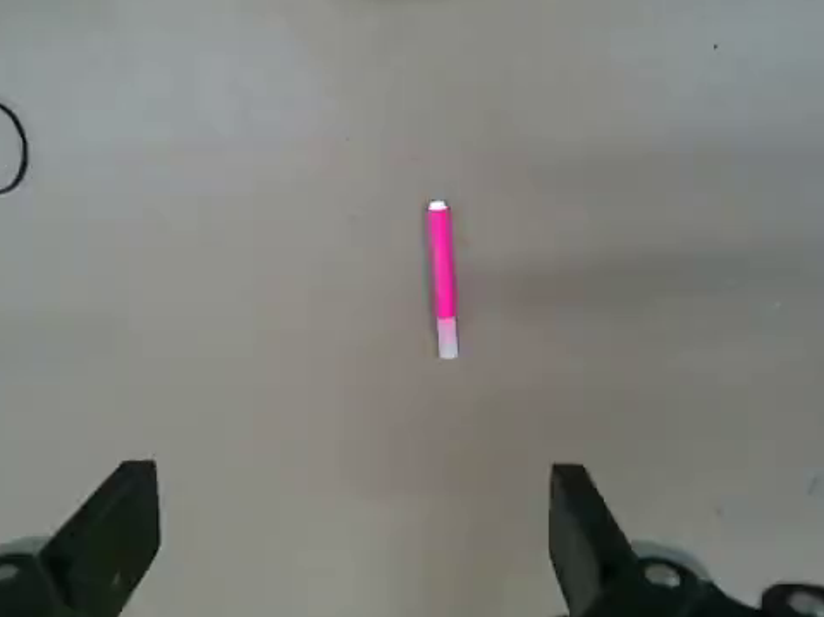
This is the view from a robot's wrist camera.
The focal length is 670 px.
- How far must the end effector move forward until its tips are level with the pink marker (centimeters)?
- Approximately 39.9 cm.
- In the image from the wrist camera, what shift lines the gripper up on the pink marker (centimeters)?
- Right 4.2 cm, up 0.0 cm.
